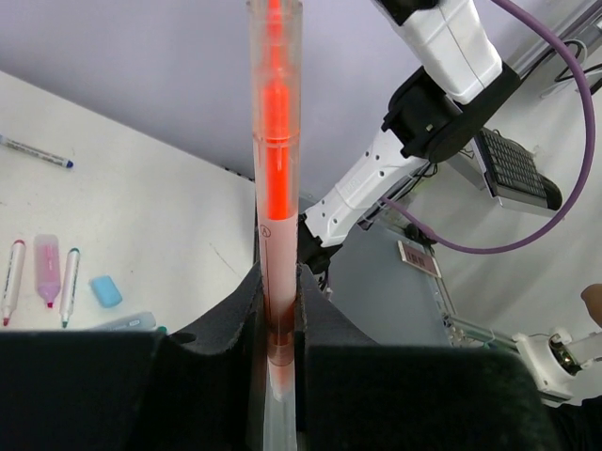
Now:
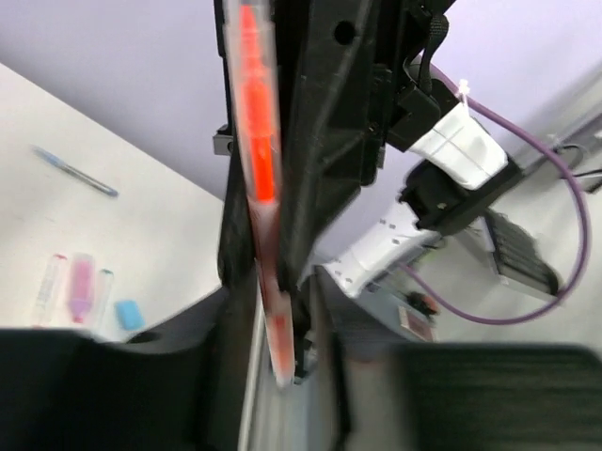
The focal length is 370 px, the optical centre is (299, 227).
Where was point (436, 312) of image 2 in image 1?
[436, 241]
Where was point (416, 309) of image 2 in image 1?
[414, 241]
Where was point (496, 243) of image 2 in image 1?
[490, 163]
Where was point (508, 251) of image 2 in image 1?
[503, 170]
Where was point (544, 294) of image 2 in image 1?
[544, 210]
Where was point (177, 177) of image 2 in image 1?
[140, 137]
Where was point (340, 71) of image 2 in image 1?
moved
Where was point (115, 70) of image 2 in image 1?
[43, 23]
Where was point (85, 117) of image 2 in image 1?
[23, 84]
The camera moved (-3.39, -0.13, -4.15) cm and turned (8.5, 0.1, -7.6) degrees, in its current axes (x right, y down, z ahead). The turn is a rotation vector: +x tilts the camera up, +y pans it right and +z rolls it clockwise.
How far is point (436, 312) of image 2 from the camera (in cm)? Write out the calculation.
Match in image 1: (436, 241)
Lens distortion: small
Without the rotation = (436, 241) rotated by (-8.5, -0.1, 7.6) degrees = (431, 315)
Shift in x = 431 − 436 = -5 px, too small to triangulate
Depth ≈ 115.5 cm
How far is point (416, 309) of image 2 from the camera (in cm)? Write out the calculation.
Match in image 1: (414, 241)
Lens distortion: small
Without the rotation = (414, 241) rotated by (-8.5, -0.1, 7.6) degrees = (409, 312)
Shift in x = 409 − 416 = -7 px, too small to triangulate
Depth ≈ 109.6 cm
